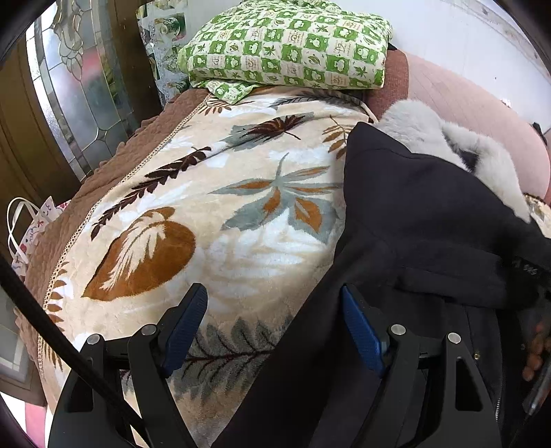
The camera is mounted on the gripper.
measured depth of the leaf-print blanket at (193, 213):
22 cm
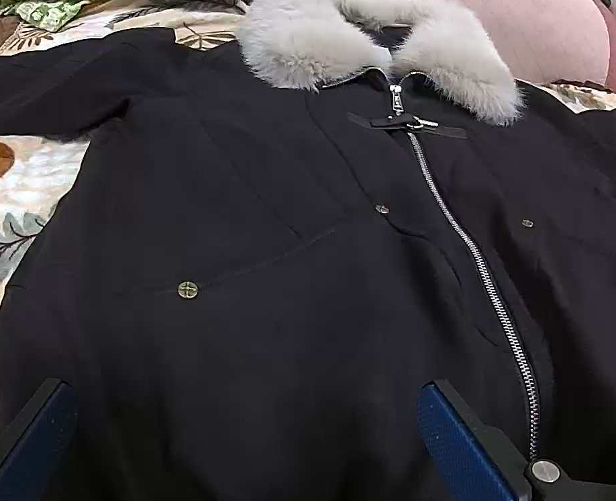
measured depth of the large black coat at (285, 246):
22 cm
